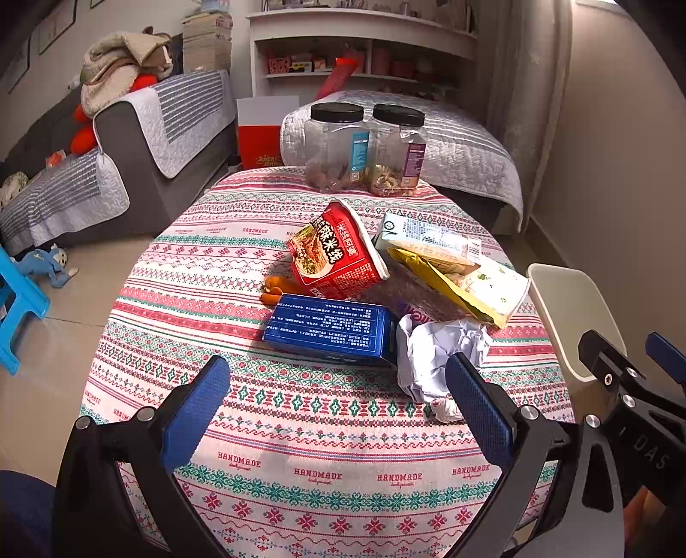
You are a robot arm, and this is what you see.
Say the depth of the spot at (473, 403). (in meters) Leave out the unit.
0.082

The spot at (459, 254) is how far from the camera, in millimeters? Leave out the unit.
259

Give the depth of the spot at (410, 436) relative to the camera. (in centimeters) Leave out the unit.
20.9

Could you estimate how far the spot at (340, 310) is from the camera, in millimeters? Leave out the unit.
254

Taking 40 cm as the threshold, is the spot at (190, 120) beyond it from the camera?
yes

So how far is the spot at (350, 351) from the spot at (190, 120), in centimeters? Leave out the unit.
96.9

